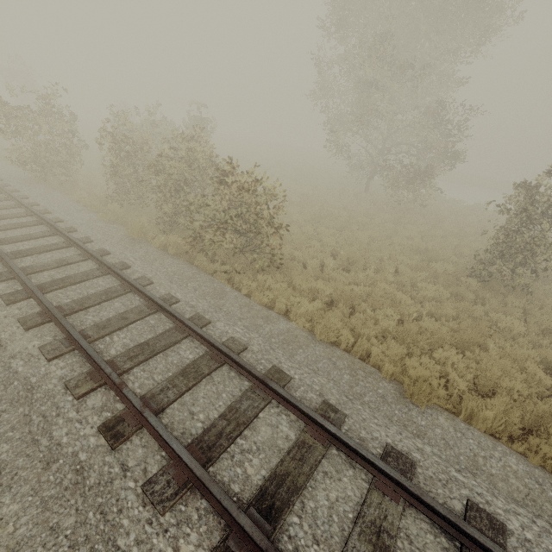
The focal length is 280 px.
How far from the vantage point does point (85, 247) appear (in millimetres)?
7473

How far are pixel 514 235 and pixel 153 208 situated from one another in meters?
13.9

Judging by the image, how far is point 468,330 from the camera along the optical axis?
7.28 meters

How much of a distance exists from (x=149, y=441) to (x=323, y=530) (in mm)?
2344

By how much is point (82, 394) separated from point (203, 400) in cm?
173

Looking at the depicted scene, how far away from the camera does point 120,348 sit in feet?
16.1

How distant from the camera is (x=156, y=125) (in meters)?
15.4

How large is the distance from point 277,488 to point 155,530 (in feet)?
4.40

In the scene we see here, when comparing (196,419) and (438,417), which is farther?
(438,417)

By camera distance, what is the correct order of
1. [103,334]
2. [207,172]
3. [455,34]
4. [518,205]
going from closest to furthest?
[103,334] < [518,205] < [207,172] < [455,34]

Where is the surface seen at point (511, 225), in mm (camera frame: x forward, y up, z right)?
(8891, 1625, 7599)

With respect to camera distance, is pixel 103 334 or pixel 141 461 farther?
pixel 103 334

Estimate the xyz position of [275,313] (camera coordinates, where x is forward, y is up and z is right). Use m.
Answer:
(6.95, -0.94, -0.01)

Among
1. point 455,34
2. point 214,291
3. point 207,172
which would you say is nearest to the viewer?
point 214,291

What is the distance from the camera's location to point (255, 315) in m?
6.46

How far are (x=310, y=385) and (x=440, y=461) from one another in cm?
205

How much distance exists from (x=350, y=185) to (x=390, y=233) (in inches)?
450

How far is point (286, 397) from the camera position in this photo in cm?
420

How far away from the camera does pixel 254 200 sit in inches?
316

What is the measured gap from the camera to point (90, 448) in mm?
3479

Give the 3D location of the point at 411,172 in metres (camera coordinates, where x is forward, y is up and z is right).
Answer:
(16.28, 6.13, 8.01)

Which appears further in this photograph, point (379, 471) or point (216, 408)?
point (216, 408)

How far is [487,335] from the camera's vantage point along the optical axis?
279 inches
